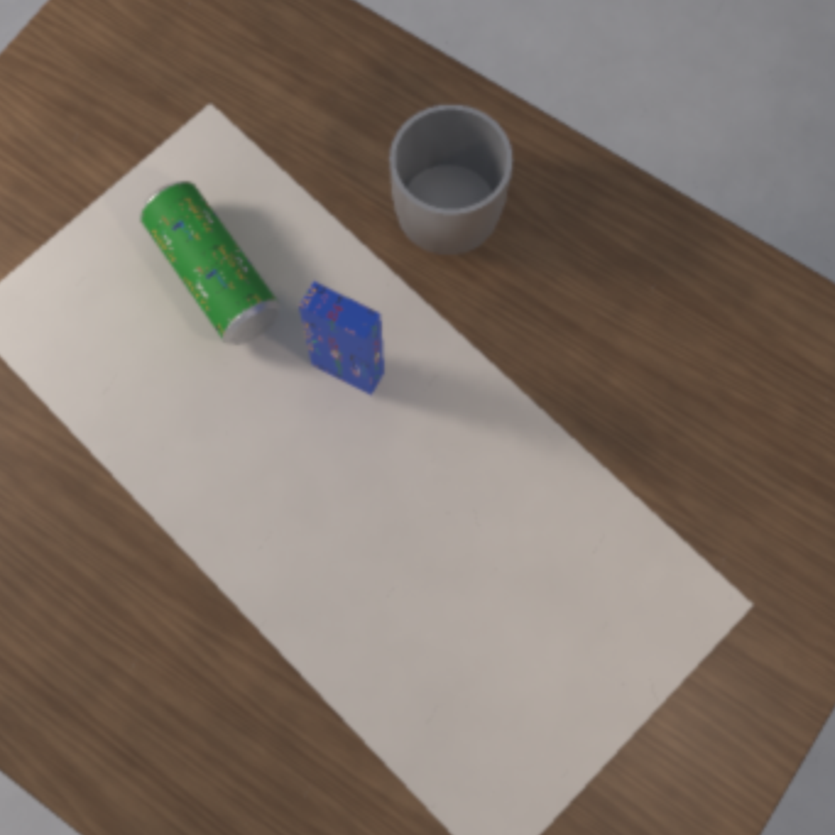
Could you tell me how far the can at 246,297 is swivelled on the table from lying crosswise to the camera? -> 55°
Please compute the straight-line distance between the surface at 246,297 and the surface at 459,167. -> 221 millimetres
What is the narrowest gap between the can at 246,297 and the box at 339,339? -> 39 millimetres
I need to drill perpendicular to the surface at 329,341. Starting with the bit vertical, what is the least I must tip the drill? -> 90°
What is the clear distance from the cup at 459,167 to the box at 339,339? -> 105 millimetres
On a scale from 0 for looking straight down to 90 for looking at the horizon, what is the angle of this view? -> 17°
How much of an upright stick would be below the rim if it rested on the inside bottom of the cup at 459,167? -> 83 millimetres
